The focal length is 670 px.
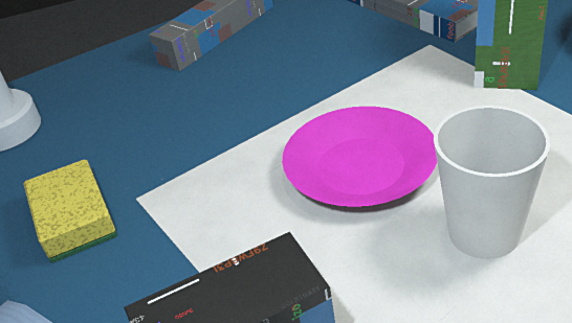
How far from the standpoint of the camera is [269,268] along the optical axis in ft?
1.539

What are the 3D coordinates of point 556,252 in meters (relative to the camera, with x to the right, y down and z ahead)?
(0.225, 0.076, 0.543)

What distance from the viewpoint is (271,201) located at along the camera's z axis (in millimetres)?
640

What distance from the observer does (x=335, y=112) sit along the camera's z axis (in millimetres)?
700

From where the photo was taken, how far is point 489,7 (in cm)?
66.9

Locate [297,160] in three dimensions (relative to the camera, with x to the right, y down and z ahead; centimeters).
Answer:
(1.1, -0.1, 65.8)

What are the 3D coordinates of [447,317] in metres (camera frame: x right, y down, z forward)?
(0.125, 0.121, 0.511)

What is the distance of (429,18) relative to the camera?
828 mm

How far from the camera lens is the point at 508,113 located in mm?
531

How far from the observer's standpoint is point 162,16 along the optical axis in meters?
2.844

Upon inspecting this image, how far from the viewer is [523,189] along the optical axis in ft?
1.604

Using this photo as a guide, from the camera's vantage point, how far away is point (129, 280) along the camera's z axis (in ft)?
1.934
